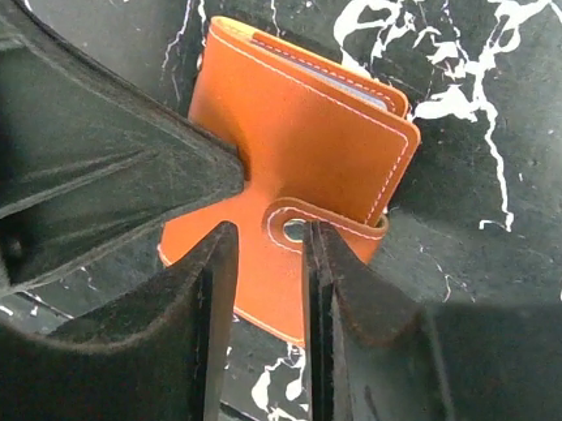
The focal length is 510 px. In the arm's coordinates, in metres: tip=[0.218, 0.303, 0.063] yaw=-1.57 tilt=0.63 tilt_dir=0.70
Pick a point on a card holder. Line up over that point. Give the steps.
Card holder: at (326, 141)
Going straight down, the gripper lands at: (306, 191)
Error right in the image ≈ 0.006 m
Error up in the image ≈ 0.019 m
Image right, in the arm's axes = (cos(yaw), sin(yaw)) = (cos(-1.57), sin(-1.57)) = (0.001, -1.000)
Image up, in the arm's axes = (-sin(yaw), cos(yaw)) = (1.000, 0.001)
Move = error right · image right + error up · image up = 0.006 · (0.001, -1.000) + 0.019 · (1.000, 0.001) = (0.019, -0.006) m
New position = tip + move = (0.218, 0.303) + (0.019, -0.006) = (0.237, 0.297) m
Length of the move = √(0.019² + (-0.006)²) = 0.01992 m
Lined up before the move (within 0.02 m)? 0.01992 < 0.02, so yes
